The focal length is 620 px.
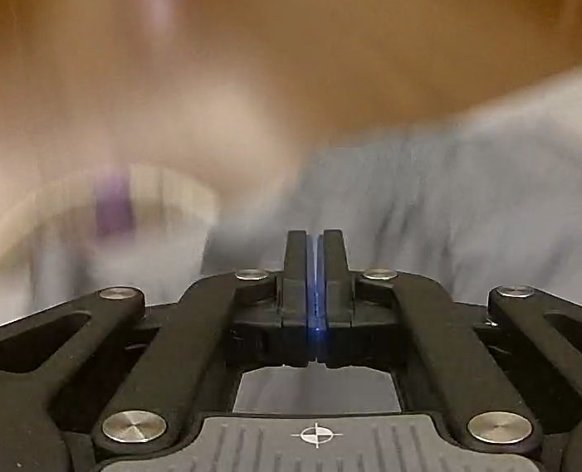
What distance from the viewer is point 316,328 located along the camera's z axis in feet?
0.327

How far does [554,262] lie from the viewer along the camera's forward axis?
1.248ft

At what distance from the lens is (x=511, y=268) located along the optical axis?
1.242ft

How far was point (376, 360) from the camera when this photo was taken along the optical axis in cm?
10.0

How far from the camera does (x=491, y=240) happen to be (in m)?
0.395

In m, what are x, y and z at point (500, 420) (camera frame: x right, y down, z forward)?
(0.023, 0.021, 0.064)

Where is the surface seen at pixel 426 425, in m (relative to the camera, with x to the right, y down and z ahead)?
(0.014, 0.021, 0.065)

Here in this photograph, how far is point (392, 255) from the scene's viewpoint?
1.269 feet

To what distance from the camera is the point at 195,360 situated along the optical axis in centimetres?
8.0

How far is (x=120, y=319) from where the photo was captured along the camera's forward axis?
0.088 m

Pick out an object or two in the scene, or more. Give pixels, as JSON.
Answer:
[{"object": "garment", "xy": [434, 182]}]
